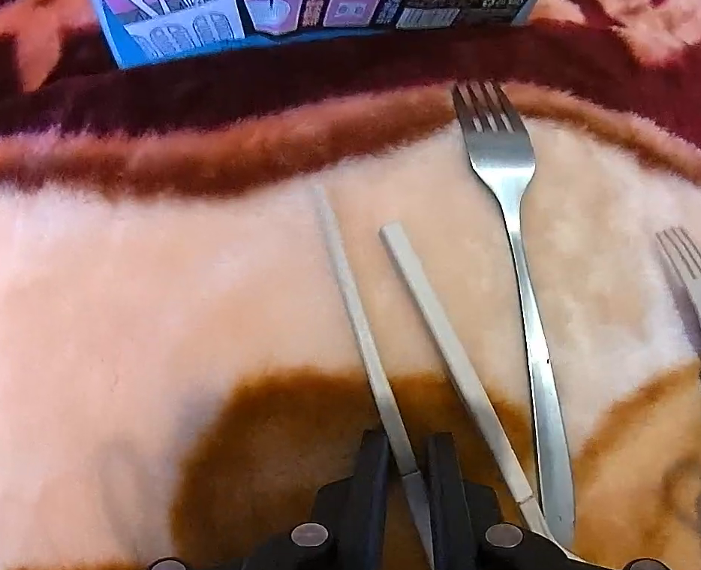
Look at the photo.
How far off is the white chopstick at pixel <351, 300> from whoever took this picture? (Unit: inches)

5.2 in

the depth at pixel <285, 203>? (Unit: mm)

139 mm

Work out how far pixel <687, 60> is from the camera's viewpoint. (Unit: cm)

18.4 cm

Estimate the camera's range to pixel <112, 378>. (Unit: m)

0.121 m

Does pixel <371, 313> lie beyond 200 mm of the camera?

no

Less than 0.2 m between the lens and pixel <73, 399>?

yes

